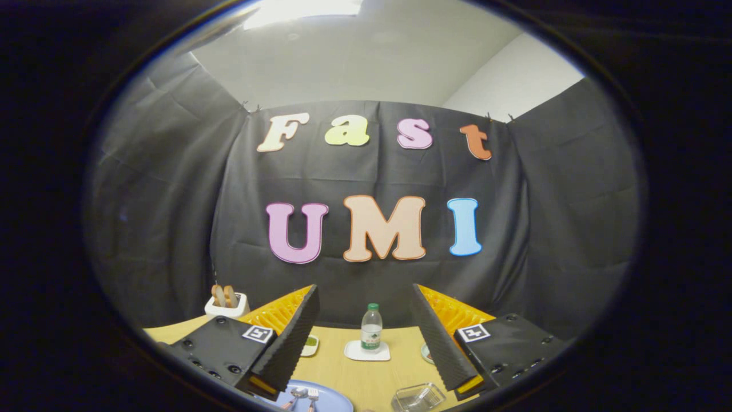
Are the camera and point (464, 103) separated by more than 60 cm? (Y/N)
Y
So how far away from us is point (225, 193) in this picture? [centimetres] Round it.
78 cm
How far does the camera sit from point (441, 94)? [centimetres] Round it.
175 cm
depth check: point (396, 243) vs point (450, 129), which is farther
point (450, 129)
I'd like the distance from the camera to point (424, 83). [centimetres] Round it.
162 cm
